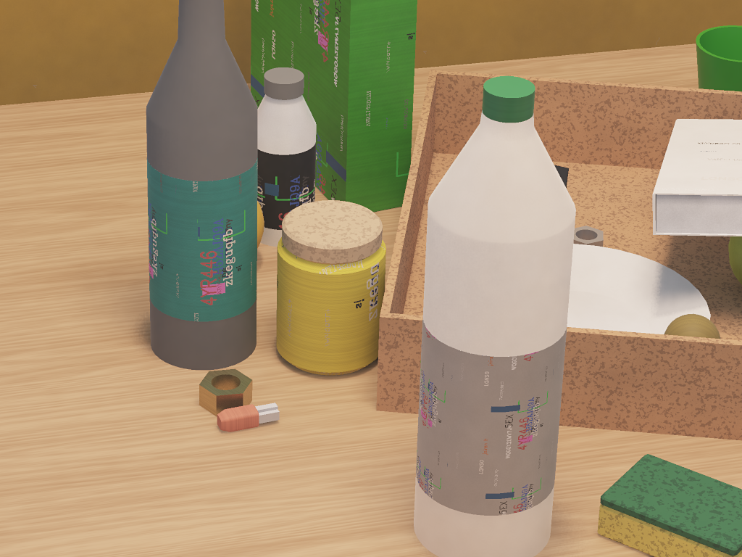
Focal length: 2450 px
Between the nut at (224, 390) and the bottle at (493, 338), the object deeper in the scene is the nut.
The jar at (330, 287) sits 1.68 metres from the camera.
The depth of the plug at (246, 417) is 1.65 metres.
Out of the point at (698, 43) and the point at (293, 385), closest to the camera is the point at (293, 385).
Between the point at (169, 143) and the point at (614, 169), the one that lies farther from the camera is the point at (614, 169).
